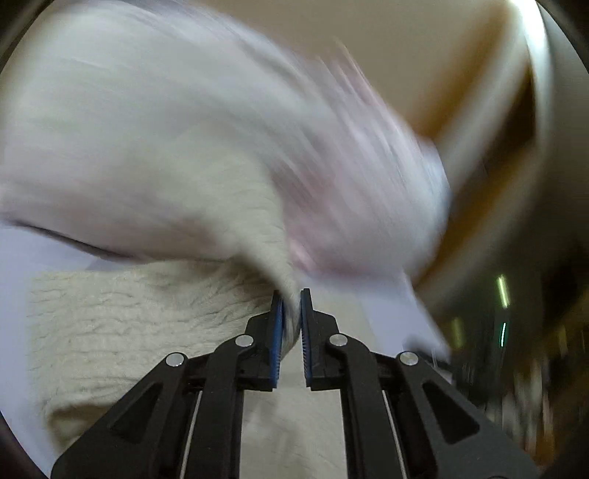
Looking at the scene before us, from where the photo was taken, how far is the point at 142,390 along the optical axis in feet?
0.137

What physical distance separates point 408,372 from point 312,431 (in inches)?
8.24

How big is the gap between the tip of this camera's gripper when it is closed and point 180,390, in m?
0.090

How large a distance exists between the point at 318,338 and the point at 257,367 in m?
0.025

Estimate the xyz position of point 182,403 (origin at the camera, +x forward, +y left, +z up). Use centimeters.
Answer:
(4.5, 3.0, -4.4)

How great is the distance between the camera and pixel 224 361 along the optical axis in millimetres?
58

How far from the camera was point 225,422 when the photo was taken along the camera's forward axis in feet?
0.121

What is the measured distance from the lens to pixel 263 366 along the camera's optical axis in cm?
6.0

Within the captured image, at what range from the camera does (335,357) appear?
64 mm

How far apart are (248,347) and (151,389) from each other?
0.112 ft

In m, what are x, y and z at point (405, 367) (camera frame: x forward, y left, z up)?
(0.052, -0.033, -0.036)

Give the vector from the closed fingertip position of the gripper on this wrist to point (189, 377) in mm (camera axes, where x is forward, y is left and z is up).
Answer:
(-77, 30, -5)

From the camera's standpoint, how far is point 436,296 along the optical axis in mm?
1391

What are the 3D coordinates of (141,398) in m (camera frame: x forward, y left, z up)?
(0.040, 0.040, -0.042)

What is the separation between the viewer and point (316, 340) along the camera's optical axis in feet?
0.242

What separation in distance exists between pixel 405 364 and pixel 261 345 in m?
0.047

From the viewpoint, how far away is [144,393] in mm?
41

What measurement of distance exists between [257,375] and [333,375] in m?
0.022

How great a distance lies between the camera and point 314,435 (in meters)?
0.175
